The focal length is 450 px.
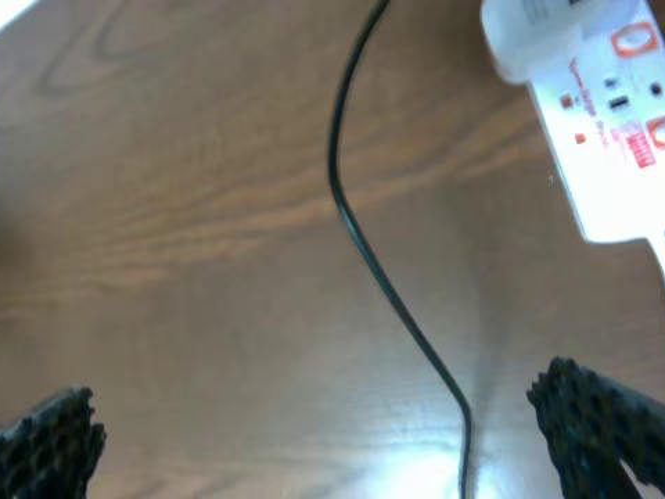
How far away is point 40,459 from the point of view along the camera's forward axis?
76 mm

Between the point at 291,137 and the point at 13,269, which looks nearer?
the point at 291,137

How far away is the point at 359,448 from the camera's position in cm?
32.8

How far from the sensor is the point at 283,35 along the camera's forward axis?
1.185ft

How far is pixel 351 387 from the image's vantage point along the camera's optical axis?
1.088 ft

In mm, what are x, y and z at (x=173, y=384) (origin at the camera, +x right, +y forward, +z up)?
(-141, 391, -120)

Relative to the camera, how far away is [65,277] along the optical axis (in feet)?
1.463

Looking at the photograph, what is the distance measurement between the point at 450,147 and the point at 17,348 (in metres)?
0.493

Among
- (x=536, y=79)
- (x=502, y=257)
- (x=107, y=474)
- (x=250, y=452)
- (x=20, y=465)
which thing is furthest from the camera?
(x=107, y=474)

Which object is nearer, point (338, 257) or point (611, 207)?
point (611, 207)

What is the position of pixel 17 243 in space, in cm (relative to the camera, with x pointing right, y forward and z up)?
(-35.4, 47.6, 0.7)

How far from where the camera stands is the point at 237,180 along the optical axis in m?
0.373

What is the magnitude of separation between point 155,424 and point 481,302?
30.1cm

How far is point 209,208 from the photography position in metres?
0.382

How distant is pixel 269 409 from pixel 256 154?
206mm

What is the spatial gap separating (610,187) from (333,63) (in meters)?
0.206

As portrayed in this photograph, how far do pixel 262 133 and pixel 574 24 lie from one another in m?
0.223

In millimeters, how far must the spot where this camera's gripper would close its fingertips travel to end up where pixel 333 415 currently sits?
257

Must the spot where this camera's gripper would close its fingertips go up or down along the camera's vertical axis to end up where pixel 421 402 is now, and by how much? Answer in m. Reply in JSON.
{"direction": "down", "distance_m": 0.070}

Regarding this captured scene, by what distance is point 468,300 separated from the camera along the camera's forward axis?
30.5cm

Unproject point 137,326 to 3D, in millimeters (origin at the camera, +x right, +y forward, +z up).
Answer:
(-182, 407, -72)

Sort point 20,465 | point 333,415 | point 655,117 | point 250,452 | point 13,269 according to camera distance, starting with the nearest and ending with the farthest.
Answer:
point 20,465 → point 655,117 → point 333,415 → point 250,452 → point 13,269

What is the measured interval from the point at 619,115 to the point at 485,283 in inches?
4.73

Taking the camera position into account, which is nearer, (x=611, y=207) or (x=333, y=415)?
(x=611, y=207)

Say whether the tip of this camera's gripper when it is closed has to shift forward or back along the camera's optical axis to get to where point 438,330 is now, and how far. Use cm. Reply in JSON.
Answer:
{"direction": "forward", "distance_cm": 21.6}

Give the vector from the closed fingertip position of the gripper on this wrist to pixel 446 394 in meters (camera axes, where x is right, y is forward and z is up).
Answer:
(0.083, 0.213, -0.063)

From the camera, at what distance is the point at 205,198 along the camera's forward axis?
1.259 feet
